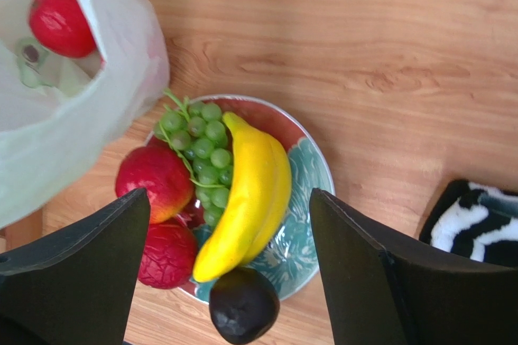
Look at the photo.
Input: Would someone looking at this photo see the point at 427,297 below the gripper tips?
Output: Yes.
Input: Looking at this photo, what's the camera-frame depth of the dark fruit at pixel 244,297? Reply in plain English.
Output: 29.3 cm.
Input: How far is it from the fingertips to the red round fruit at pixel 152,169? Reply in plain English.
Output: Looks like 17.2 cm.
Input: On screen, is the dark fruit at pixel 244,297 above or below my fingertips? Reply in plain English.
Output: The dark fruit at pixel 244,297 appears below the fingertips in the image.
